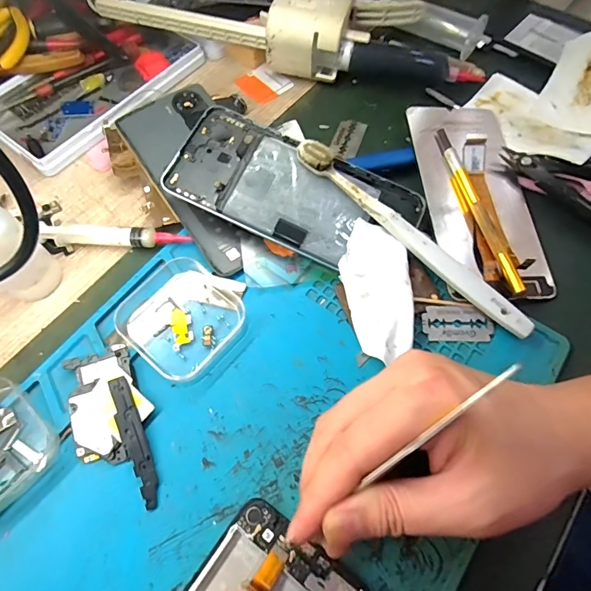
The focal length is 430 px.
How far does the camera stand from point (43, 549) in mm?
217

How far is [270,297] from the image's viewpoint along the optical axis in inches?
10.87

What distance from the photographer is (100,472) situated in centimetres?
23.1

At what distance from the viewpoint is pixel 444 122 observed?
32.7 centimetres

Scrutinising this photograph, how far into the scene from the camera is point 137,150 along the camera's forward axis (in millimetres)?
316

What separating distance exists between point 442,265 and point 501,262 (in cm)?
3.9

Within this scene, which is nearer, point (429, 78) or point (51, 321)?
point (51, 321)

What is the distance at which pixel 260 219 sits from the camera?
278mm

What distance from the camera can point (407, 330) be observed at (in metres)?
0.251

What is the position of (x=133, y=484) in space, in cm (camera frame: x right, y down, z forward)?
(-8.6, 10.0, 22.7)

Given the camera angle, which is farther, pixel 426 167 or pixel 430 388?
pixel 426 167

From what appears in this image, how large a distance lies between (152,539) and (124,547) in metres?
0.014

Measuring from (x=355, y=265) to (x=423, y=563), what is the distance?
16.4 centimetres

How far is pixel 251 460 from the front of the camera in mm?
234

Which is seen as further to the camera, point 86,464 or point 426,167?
point 426,167

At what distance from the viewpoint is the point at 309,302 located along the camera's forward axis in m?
0.276

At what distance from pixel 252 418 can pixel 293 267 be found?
3.92 inches

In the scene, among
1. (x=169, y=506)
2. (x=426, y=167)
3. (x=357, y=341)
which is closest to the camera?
(x=169, y=506)

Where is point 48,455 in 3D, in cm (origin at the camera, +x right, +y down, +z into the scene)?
(-13.5, 8.7, 23.4)

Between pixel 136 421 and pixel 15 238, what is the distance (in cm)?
12.5

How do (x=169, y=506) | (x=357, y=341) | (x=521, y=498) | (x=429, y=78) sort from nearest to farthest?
(x=521, y=498) → (x=169, y=506) → (x=357, y=341) → (x=429, y=78)

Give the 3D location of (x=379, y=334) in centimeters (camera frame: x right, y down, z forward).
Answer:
(4.9, 2.3, 25.0)

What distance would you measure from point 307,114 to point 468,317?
21.1cm
